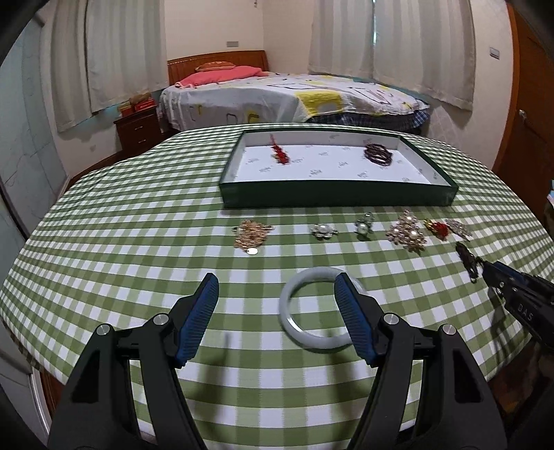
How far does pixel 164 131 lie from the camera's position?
2.039 metres

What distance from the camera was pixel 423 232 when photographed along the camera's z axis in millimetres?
210

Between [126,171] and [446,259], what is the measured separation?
57.0 centimetres

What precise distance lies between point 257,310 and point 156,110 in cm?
251.2

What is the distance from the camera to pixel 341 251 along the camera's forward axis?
0.198 meters

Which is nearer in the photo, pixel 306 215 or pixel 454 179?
pixel 306 215

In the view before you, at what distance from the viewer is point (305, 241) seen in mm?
209

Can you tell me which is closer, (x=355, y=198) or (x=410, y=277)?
(x=410, y=277)

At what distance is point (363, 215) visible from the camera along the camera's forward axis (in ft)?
0.776

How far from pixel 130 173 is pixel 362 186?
0.432m

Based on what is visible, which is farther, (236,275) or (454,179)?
(454,179)

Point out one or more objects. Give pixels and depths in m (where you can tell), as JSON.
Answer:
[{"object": "red tassel", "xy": [278, 154], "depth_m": 0.345}, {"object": "dark bead bracelet", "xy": [377, 154]}, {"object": "green tray", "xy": [339, 197], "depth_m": 0.241}, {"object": "pale jade bangle", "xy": [285, 307]}]

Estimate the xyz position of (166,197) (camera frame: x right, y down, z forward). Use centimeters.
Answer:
(-16.1, -3.8, 28.2)

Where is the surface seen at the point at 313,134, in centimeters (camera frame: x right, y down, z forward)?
(7.2, -17.5, 39.2)

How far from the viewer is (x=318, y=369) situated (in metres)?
0.117

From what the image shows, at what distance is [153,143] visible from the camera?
183.5cm

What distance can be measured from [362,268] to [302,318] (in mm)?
73

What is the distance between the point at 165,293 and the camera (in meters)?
0.164
